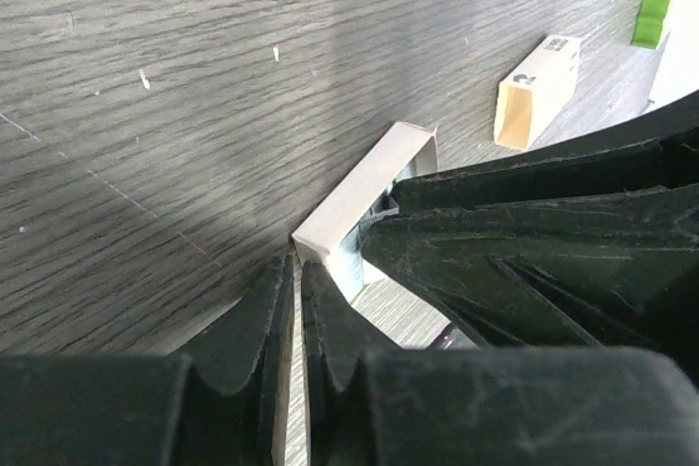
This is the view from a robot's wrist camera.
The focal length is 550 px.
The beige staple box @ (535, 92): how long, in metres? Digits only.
0.064
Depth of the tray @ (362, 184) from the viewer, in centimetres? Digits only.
15.8
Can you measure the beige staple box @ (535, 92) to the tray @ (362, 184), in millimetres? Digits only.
114
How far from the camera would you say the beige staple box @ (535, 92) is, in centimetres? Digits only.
22.7
